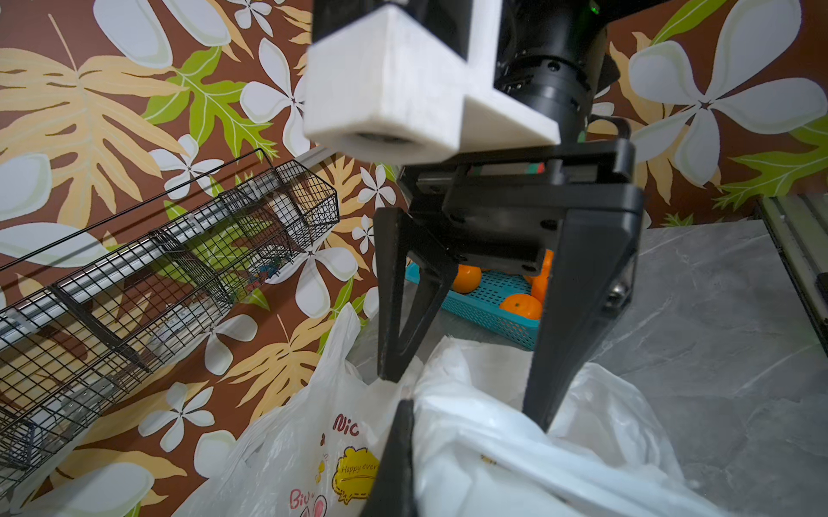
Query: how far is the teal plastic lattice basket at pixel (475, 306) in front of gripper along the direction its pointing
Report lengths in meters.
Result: Something like 0.321 meters.
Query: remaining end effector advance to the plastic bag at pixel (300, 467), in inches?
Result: Still 6.0 inches.
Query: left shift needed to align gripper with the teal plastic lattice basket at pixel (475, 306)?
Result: no
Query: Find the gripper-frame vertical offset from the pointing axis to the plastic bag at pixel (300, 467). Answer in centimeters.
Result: The up/down move of the end effector in its own frame that lines it up with the plastic bag at pixel (300, 467) is 30.4 centimeters down.
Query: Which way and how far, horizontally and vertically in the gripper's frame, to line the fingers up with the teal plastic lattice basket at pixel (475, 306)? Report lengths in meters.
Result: Shift 0.103 meters to the right and 0.192 meters down.
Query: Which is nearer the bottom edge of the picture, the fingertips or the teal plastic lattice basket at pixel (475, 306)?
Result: The fingertips are nearer the bottom of the picture than the teal plastic lattice basket at pixel (475, 306).
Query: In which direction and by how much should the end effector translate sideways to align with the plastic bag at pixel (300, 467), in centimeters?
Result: That's 14.2 centimeters to the left.
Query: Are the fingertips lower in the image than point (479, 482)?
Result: No.
